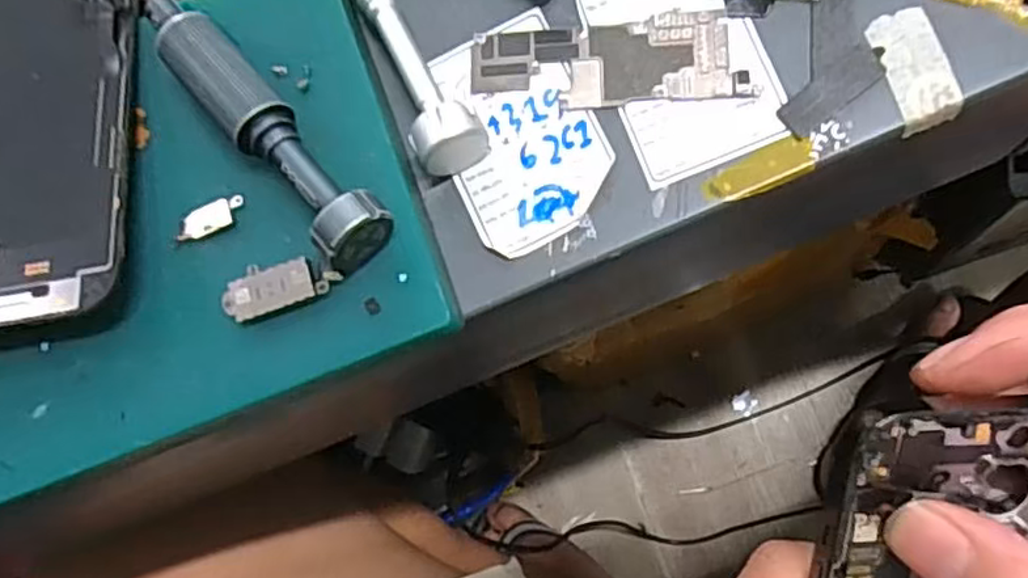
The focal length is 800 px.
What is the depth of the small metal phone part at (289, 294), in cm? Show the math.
Endpoints: (222, 309), (337, 272)
Physical span ~ 2.9 cm
Span in pixels = sqrt((337 - 222)**2 + (309 - 272)**2) = 121 px
Distance from the camera = focal length * physical span / span in pixels = 800 * 2.9 / 121 = 19.2 cm
